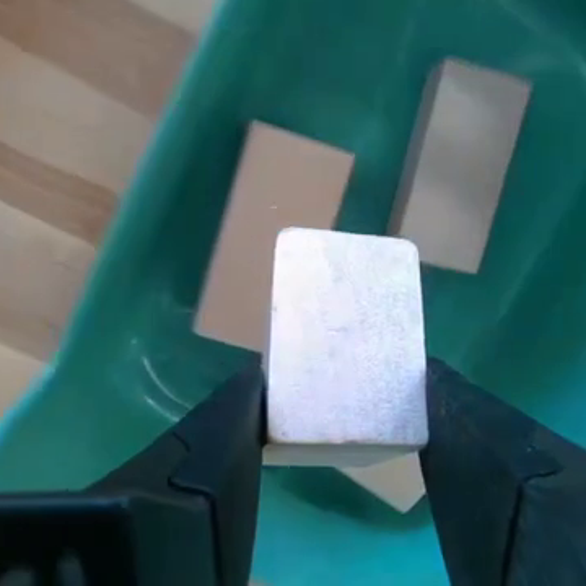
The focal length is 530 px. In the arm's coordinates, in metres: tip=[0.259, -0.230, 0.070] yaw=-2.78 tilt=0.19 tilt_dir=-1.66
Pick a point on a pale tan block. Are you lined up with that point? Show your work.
Pale tan block: pixel (345, 334)
Spot straight below the gripper: (336, 384)
Offset right in the picture ≈ 0.001 m
Offset up in the picture ≈ 0.013 m
Picture right, in the arm's axes = (cos(yaw), sin(yaw)) = (cos(-2.78), sin(-2.78)) = (-0.935, -0.354)
Picture up, in the arm's axes = (-sin(yaw), cos(yaw)) = (0.354, -0.935)
Move = offset right × picture right + offset up × picture up = 0.001 × (-0.935, -0.354) + 0.013 × (0.354, -0.935) = (0.004, -0.013) m
Goal = tip + move = (0.259, -0.230) + (0.004, -0.013) = (0.263, -0.243) m
Distance to move = √(0.004² + (-0.013)²) = 0.014 m
Lined up (within 0.02 m)? 0.014 < 0.02, so yes
